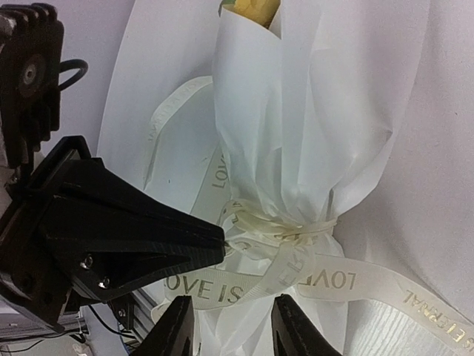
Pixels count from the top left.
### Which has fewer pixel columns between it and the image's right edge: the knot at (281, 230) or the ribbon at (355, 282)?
the ribbon

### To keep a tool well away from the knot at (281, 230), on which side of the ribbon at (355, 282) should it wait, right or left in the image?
right

